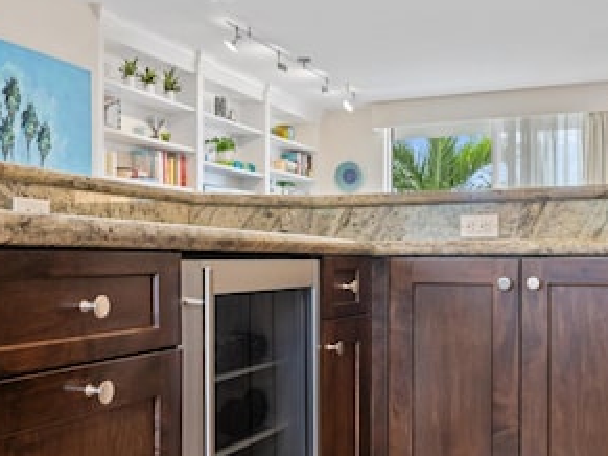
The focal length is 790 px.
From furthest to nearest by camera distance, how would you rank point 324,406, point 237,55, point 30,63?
point 237,55 > point 30,63 > point 324,406

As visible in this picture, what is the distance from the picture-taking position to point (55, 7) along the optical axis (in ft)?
16.1

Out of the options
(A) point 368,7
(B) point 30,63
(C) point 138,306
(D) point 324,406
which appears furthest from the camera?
(A) point 368,7

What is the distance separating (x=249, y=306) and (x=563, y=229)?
1139 mm

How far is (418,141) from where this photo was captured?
28.4ft

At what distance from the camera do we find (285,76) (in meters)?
7.33

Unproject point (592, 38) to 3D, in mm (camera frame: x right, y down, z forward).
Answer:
(2207, -1436, 6274)

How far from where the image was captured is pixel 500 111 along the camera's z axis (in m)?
8.16

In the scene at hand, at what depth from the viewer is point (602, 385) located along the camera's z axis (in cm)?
191

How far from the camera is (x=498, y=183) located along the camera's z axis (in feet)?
27.4

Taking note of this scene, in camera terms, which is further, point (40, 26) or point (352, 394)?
point (40, 26)

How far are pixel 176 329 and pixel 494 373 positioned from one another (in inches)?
41.5

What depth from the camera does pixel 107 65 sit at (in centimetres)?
563

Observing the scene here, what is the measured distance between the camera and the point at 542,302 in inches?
77.4

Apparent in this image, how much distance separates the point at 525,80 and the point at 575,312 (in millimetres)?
6064

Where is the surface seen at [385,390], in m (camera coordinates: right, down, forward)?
(0.22, 0.44, 2.12)

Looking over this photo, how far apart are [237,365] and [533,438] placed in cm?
87

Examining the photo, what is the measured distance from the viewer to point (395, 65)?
7.06 meters

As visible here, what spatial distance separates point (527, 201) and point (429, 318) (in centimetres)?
51

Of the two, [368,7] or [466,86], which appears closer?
[368,7]

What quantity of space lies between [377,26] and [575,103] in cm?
285

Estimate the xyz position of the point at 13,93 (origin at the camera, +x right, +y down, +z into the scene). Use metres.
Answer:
(-1.66, -0.76, 4.49)

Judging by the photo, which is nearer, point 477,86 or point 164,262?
point 164,262
